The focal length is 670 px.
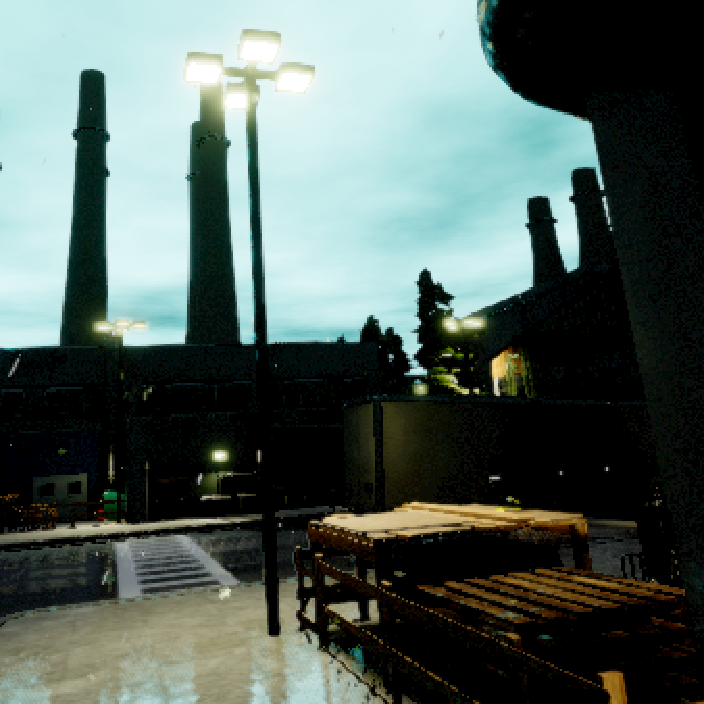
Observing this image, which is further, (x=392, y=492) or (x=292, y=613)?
(x=392, y=492)

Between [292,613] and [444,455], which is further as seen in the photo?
[444,455]

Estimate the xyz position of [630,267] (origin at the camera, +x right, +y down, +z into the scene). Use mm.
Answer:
(2258, -717, 5540)

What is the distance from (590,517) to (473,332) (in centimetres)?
3990

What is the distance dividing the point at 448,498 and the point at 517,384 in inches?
877

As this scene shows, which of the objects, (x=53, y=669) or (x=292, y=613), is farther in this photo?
(x=292, y=613)

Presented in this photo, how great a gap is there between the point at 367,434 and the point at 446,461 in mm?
2099

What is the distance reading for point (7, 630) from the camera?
482 inches

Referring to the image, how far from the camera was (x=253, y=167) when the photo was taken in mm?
11840

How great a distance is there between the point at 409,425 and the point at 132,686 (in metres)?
9.86

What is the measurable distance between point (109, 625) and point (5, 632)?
1.84 m

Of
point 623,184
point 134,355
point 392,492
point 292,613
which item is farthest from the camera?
point 134,355

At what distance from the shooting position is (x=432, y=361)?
42.7 metres

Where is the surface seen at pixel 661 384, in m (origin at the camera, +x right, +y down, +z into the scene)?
(2.36, 0.21, 5.34)

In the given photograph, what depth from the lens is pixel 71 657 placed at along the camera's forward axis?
10280mm

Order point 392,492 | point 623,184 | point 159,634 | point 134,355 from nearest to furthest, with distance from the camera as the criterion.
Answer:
point 623,184 → point 159,634 → point 392,492 → point 134,355

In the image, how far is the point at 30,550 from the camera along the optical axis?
88.0 ft

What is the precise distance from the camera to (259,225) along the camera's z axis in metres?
11.7

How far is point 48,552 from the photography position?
84.4 ft

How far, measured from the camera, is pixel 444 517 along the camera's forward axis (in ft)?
31.7

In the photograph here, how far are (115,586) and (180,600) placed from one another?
4672mm

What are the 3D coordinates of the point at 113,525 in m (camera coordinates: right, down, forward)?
(-11.45, 8.10, 32.62)

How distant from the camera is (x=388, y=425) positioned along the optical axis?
1725 cm
